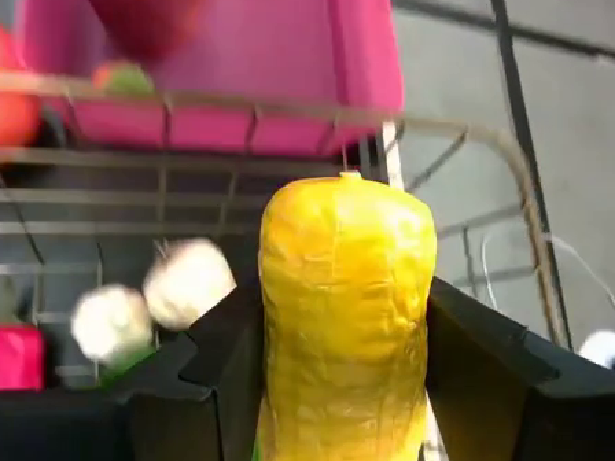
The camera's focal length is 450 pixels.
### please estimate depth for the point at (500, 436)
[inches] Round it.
about 3 in

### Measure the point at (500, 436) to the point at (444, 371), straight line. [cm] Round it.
about 2 cm

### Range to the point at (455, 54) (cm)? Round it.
about 156 cm

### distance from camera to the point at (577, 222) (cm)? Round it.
about 155 cm

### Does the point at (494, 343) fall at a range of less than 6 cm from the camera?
no

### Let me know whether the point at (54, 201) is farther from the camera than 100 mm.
yes

